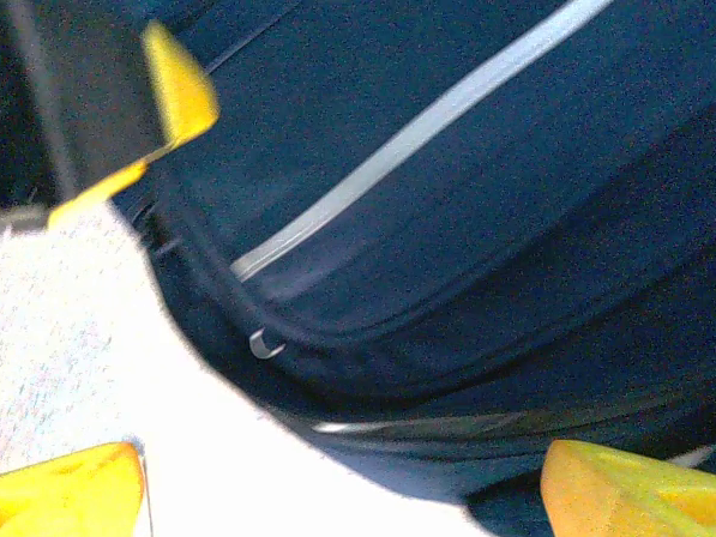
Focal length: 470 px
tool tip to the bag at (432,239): 10.5 cm
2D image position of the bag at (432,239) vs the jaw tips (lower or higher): higher
